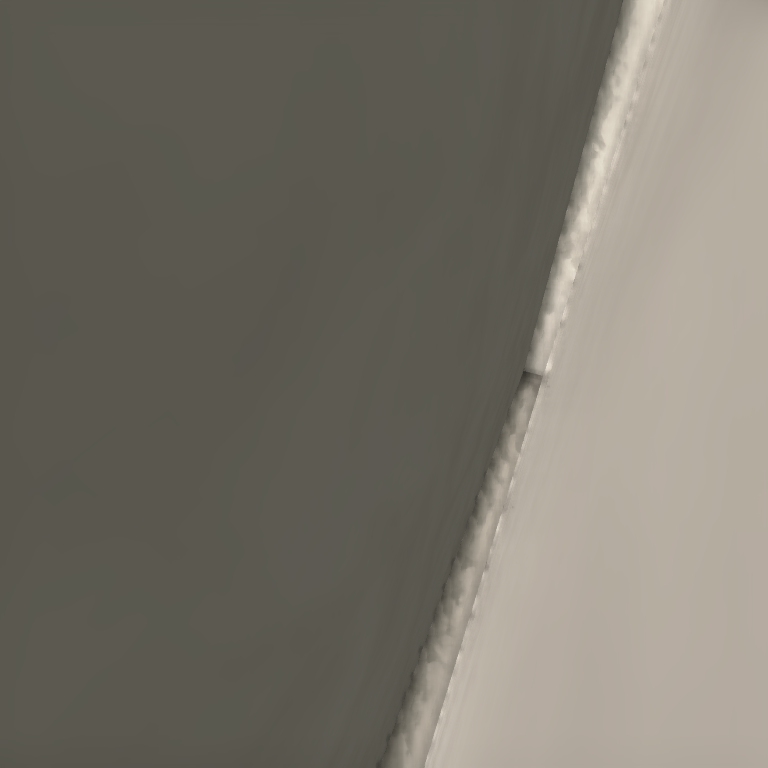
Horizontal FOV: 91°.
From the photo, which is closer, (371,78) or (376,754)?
(371,78)

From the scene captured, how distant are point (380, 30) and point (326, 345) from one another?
16.2 centimetres

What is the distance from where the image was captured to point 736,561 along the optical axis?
1.34 inches

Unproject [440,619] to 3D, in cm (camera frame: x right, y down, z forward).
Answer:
(24.8, 103.5, 166.0)

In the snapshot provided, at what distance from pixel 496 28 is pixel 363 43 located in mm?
240

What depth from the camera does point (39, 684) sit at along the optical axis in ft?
0.412

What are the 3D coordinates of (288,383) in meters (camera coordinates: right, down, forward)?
(-0.052, 0.000, 0.204)

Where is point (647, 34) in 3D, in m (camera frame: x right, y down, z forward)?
(1.046, -1.388, 1.500)

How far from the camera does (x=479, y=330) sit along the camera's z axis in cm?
67.9

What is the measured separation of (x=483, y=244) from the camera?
0.519 meters

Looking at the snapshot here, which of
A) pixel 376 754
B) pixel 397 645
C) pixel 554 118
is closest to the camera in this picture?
pixel 554 118

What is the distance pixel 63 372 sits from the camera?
0.106m

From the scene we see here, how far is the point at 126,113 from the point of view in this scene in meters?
0.102

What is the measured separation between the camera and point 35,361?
0.327 feet

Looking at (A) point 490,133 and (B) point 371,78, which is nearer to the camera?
(B) point 371,78

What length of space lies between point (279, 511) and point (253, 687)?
145 mm

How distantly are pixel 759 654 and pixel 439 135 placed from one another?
13.18 inches

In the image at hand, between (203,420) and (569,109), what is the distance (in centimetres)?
117.7

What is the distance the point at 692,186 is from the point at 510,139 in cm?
48.7

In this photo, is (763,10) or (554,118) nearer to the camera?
(763,10)

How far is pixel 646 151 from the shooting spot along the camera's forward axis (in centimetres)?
24.0

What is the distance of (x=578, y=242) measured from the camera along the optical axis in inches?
82.11

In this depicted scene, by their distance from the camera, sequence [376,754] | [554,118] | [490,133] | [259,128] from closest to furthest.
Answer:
1. [259,128]
2. [490,133]
3. [554,118]
4. [376,754]
